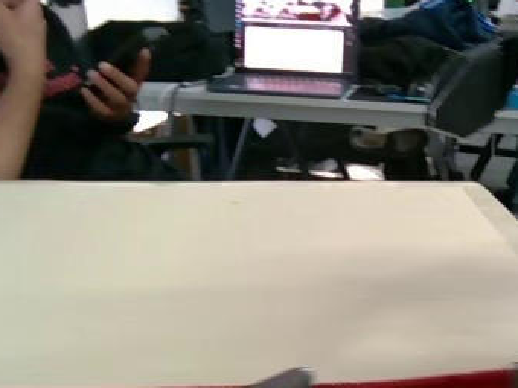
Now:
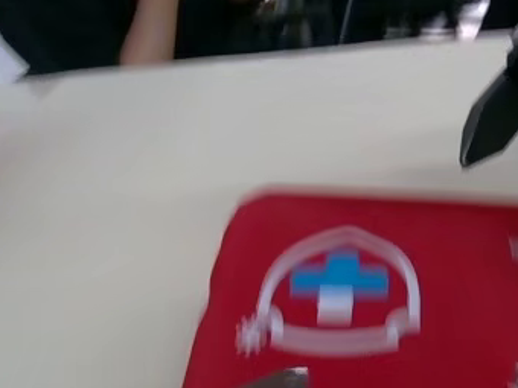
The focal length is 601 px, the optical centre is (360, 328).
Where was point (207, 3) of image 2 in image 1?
[70, 119]
